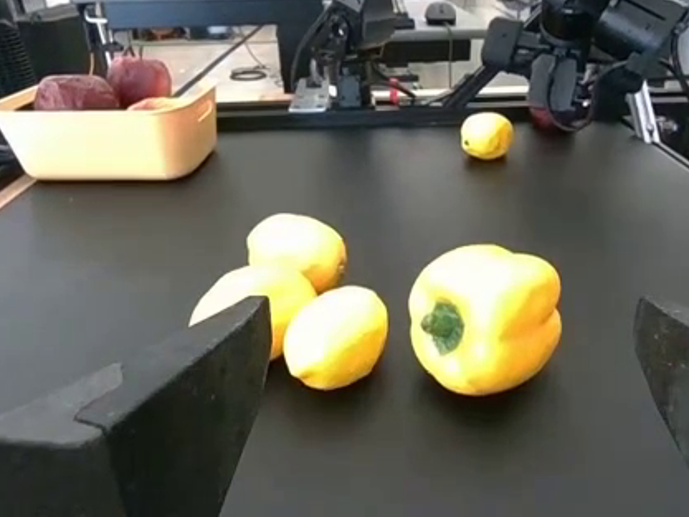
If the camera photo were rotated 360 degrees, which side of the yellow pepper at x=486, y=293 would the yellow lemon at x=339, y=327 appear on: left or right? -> Left.
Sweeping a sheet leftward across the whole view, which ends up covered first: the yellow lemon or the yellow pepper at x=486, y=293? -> The yellow pepper.
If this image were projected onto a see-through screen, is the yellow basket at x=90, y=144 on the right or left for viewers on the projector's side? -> Left.
